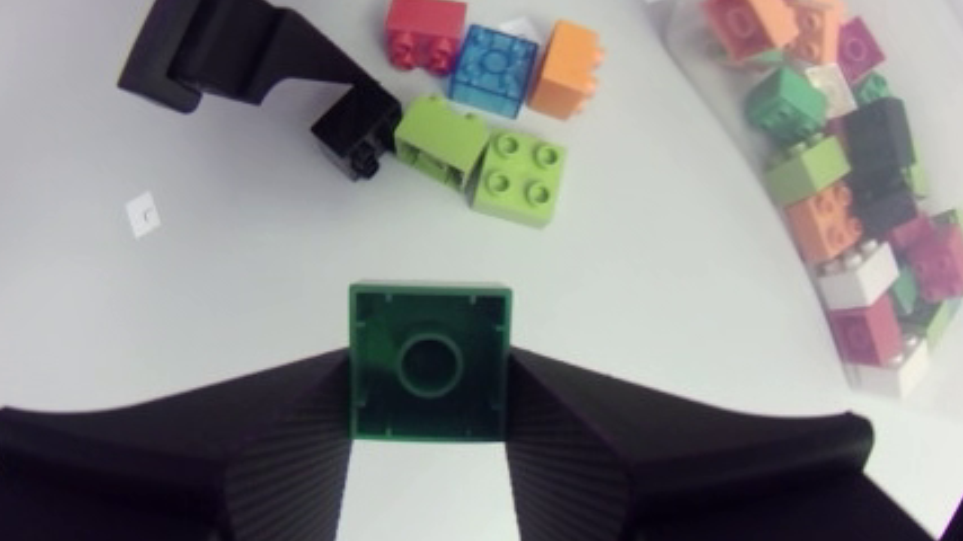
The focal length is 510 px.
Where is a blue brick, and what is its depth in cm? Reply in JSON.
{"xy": [497, 55], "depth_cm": 21.0}
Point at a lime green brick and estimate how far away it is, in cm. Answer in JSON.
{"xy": [443, 136], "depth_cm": 18.9}
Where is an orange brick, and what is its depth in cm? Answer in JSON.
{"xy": [562, 89], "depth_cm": 19.8}
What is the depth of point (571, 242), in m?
0.21
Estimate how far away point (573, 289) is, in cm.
20.8
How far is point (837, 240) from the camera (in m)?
0.18
